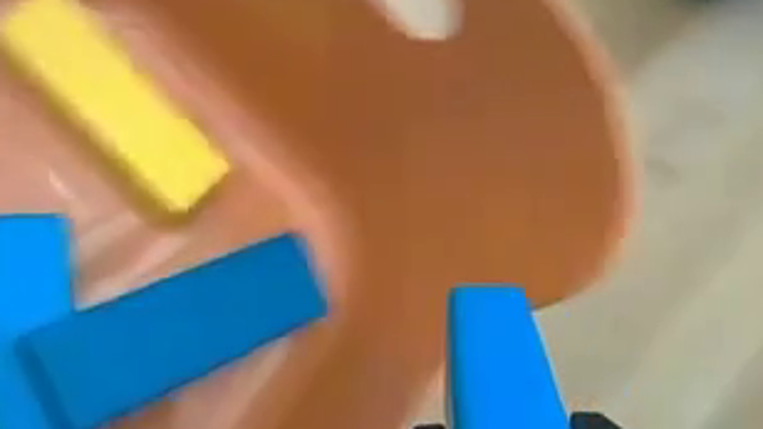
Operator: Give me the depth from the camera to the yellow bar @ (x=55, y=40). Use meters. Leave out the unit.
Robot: 0.229
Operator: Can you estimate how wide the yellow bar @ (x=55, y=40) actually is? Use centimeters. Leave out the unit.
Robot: 2.5
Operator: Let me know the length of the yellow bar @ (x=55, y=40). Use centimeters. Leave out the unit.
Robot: 7.2
